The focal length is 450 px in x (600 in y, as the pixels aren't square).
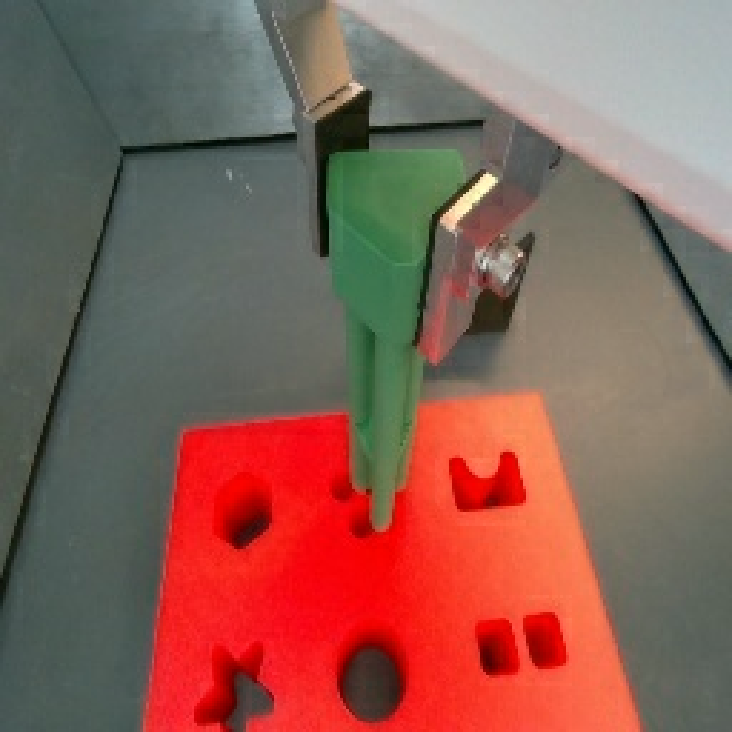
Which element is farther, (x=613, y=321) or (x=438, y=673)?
(x=613, y=321)

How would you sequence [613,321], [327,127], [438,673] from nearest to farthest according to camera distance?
1. [327,127]
2. [438,673]
3. [613,321]

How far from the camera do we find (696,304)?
1.275ft

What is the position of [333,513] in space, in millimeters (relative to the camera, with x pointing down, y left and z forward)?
(61, 14, 252)

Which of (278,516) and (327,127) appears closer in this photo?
(327,127)

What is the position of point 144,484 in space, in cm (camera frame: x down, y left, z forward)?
(6.1, 15.0, 31.3)

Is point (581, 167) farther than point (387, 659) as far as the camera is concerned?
Yes

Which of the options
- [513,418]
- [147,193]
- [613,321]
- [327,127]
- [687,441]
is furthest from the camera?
[147,193]

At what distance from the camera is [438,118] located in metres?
0.51

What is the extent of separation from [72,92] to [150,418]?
27.9 centimetres

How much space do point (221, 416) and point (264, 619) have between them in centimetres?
14.2

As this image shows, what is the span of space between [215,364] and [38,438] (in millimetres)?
131

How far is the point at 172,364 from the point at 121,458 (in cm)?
6.8

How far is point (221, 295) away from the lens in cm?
39.4

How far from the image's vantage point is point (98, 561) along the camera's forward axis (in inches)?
11.36

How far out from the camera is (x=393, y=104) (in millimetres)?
498

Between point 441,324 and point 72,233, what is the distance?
39.5 centimetres

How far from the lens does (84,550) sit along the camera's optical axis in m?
0.29

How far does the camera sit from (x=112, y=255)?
41.8cm

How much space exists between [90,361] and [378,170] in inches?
12.71

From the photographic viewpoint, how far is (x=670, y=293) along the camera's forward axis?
39.5 cm

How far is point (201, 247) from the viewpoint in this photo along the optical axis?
42.3 centimetres

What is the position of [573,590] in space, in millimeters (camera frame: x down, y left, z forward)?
(87, -113, 232)
